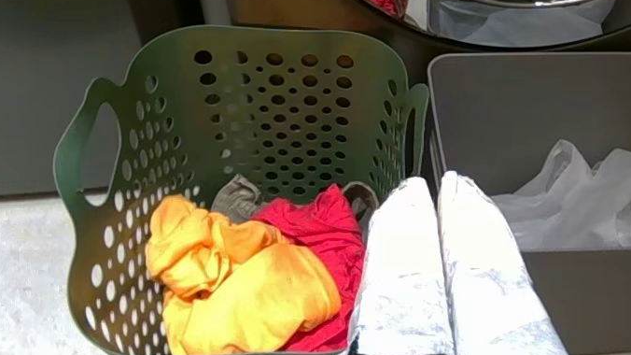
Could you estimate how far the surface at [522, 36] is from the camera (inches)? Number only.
25.3
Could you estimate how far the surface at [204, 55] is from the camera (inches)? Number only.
27.4
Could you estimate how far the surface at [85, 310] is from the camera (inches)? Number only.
19.6
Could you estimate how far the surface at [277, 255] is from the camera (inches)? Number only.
26.1
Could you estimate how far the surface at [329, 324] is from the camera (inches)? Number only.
24.9
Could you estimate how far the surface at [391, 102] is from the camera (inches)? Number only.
26.6
